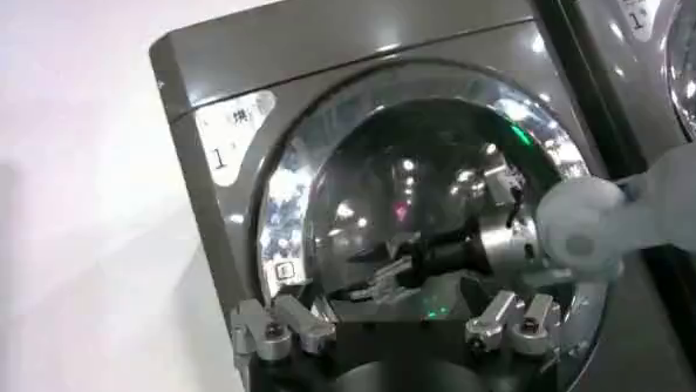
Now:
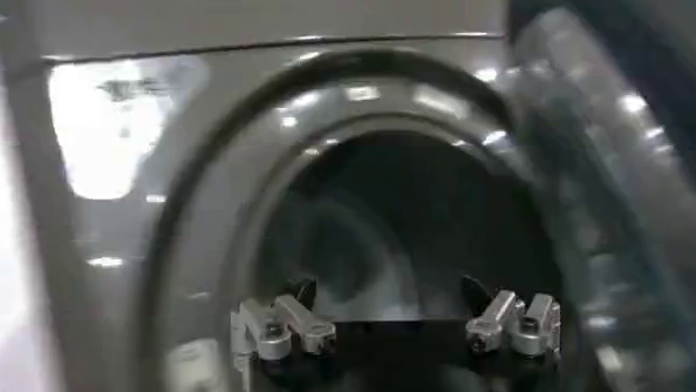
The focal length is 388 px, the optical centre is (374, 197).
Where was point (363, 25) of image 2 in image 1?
[384, 41]
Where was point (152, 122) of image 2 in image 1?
[246, 137]
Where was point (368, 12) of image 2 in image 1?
[388, 29]
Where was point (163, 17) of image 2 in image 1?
[247, 64]
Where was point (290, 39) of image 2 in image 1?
[329, 64]
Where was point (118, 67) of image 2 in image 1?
[227, 104]
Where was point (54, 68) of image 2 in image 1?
[195, 110]
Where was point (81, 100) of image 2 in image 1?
[208, 128]
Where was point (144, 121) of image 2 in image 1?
[242, 137]
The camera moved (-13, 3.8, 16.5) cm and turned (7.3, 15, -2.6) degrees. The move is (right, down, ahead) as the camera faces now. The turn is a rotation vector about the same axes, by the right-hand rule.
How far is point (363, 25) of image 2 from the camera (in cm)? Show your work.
Match in image 1: (384, 41)
Lens distortion: small
Corrected for the turn = (384, 41) rotated by (-7.3, -15, 2.6) degrees = (288, 91)
Shift in x = 288 - 363 = -75 px
Pixels from centre = 288 - 374 = -86 px
Depth = (focal length * move right - pixels from centre * move ahead) / shift = (388 * (-13) - (-86) * 16.5) / (-75) = (-5044 - (-1419)) / (-75) = -3625 / (-75) = 48.3 cm
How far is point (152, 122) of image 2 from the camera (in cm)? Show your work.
Match in image 1: (246, 137)
Lens distortion: small
Corrected for the turn = (246, 137) rotated by (-7.3, -15, 2.6) degrees = (125, 174)
Shift in y = 174 - 122 = 52 px
Pixels from centre = 174 - 197 = -23 px
Depth = (focal length * move down - pixels from centre * move ahead) / shift = (388 * 3.8 - (-23) * 16.5) / 52 = (1474.4 - (-379.5)) / 52 = 1853.9 / 52 = 35.7 cm
